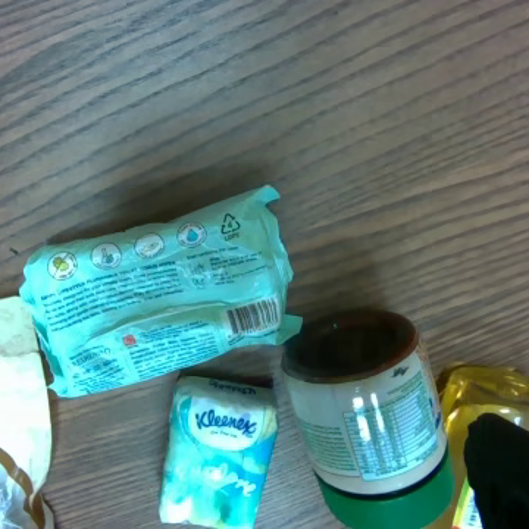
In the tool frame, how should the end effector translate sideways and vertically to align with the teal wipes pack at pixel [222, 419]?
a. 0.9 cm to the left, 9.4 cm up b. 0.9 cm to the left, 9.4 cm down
b. 0.9 cm to the left, 9.4 cm down
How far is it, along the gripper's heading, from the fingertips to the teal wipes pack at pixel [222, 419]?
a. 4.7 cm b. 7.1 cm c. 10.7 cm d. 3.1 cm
c. 10.7 cm
